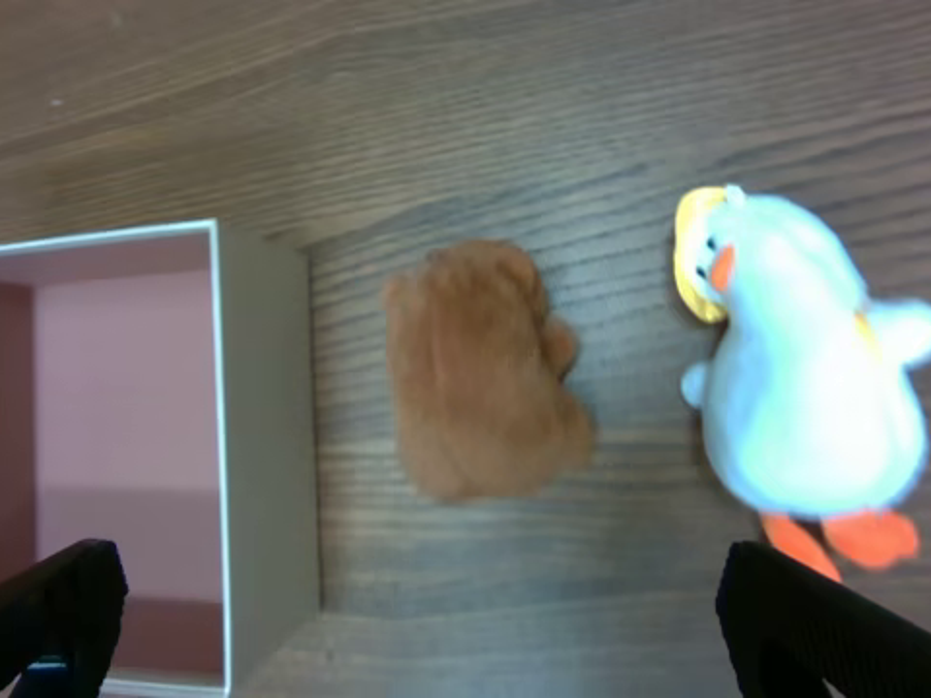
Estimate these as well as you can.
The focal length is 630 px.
If a caption for this image read 'the brown plush is on the left, the white plush duck is on the right', would the caption contain an error? Answer in JSON.
Answer:
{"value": "no"}
Suppose someone exchanges the positions of the white plush duck and the brown plush; where would the white plush duck sit relative to the brown plush in the photo, left or right? Answer in JSON.
Answer:
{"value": "left"}
